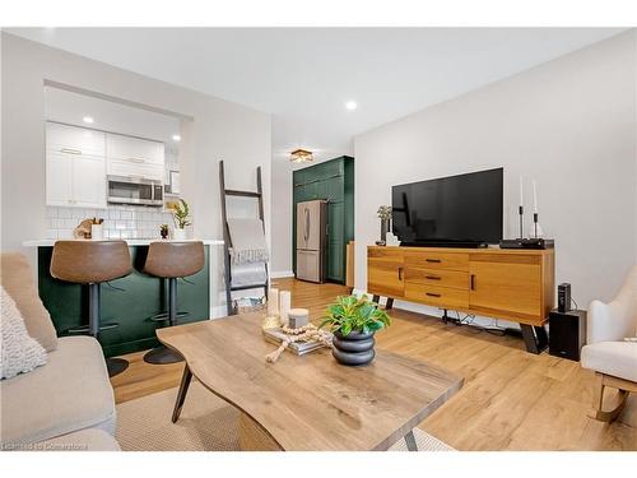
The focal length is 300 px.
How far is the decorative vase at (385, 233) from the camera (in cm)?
362.1
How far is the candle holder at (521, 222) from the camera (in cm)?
267.4
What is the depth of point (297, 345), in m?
1.248
